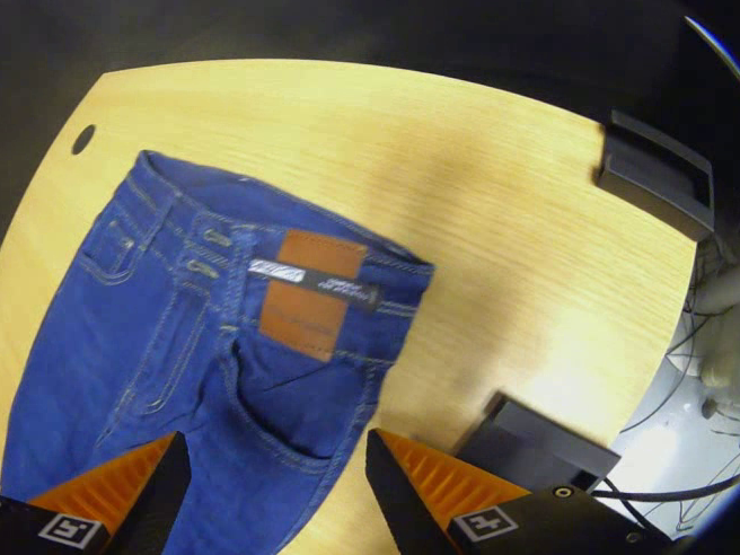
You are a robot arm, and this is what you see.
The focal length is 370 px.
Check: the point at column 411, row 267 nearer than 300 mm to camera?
Yes
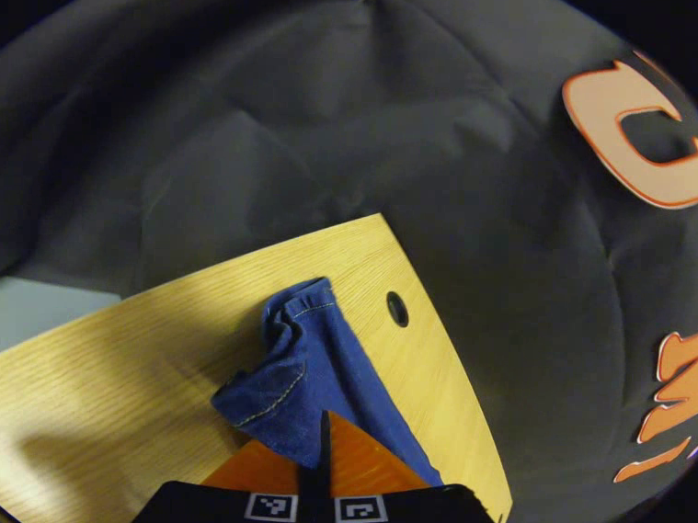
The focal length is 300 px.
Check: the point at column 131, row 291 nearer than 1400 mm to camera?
Yes
